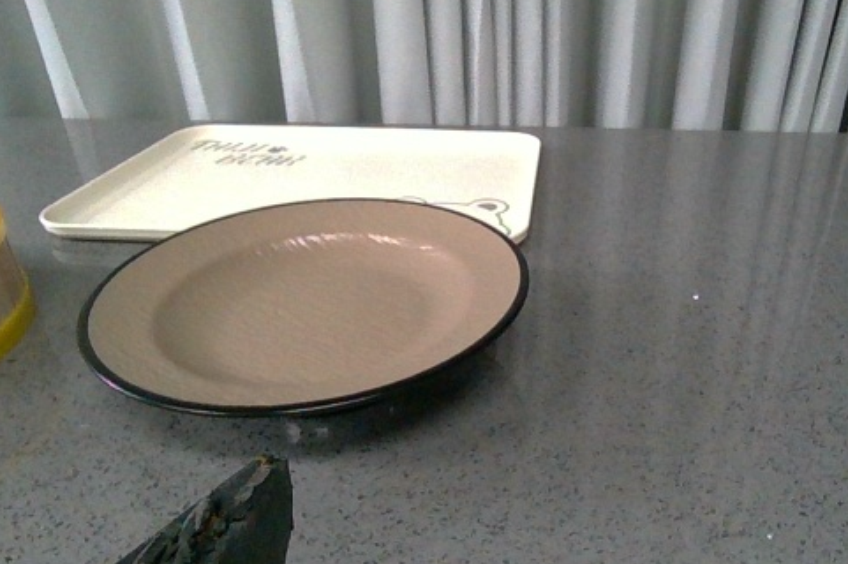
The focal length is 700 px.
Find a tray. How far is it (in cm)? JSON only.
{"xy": [205, 173], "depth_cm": 65.2}
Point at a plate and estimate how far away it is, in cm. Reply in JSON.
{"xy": [305, 305], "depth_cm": 39.7}
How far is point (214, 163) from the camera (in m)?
0.675
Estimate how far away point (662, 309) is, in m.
0.441
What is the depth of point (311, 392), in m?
0.316
